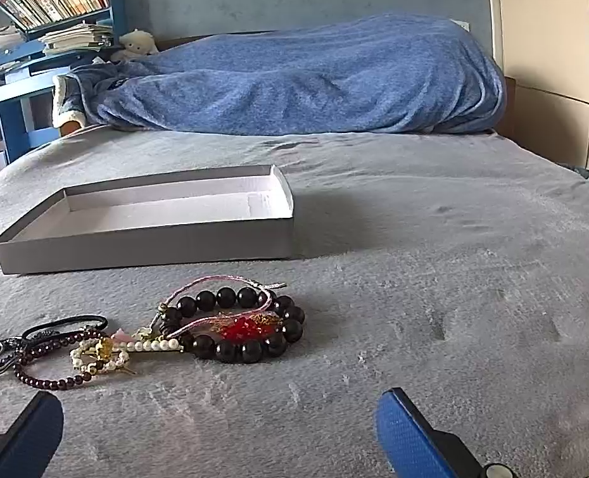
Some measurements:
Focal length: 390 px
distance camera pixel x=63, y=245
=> Estimated at 30.5 cm.
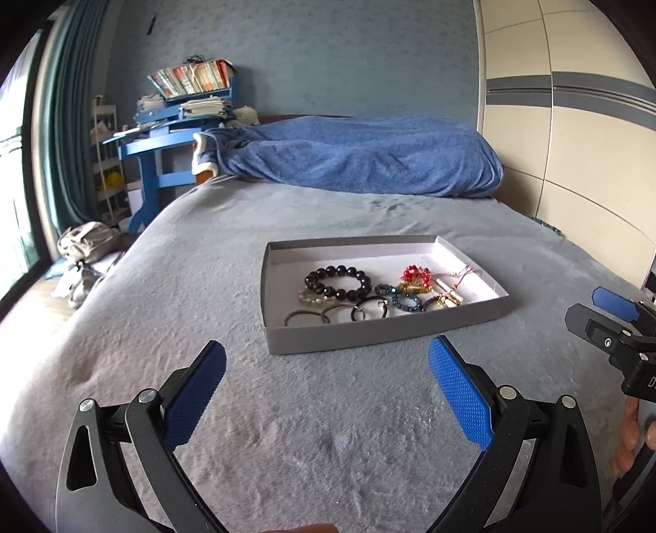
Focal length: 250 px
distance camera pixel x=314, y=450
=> Estimated at 14.7 cm.
